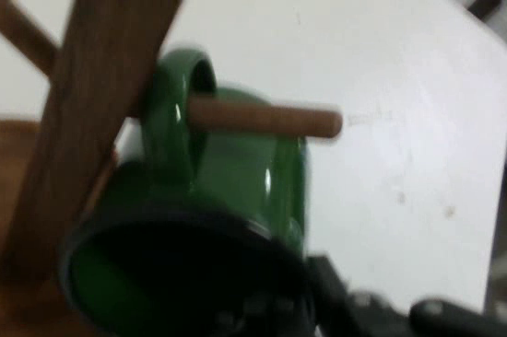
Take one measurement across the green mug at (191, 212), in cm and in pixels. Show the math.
True size ≈ 6.5 cm
Opposite edges: (114, 172), (305, 272)
Size in pixels = √((305 - 114)² + (272 - 172)²) = 216 px
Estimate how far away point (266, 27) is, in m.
0.450
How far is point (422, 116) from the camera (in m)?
0.485
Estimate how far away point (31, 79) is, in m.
0.331
